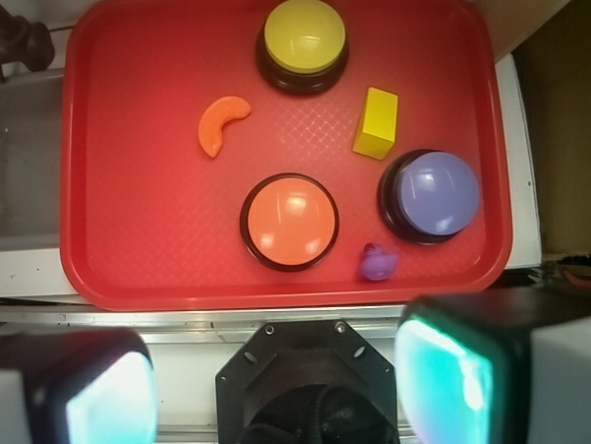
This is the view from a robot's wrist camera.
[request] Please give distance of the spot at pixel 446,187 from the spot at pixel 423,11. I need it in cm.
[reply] 19.3
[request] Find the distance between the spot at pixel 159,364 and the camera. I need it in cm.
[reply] 28.7
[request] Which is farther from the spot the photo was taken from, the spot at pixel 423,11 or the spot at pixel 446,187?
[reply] spot at pixel 423,11
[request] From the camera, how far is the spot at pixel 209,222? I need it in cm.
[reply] 29.9
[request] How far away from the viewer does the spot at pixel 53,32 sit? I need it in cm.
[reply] 31.5
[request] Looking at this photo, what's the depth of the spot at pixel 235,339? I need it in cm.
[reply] 28.8
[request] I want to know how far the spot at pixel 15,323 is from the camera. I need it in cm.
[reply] 29.0
